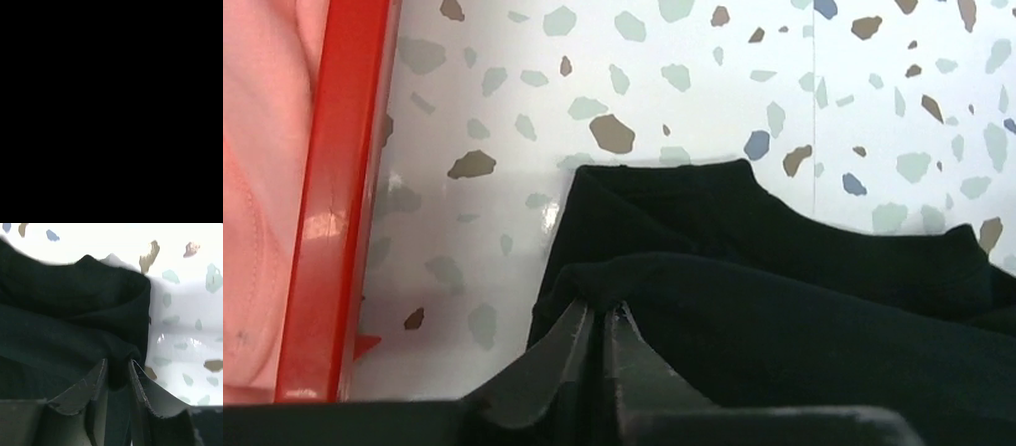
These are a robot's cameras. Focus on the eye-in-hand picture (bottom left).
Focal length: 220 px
Distance from the end of the fingers to the cloth at pixel (36, 322), please. Use cm. Return JSON.
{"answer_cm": 8.0}
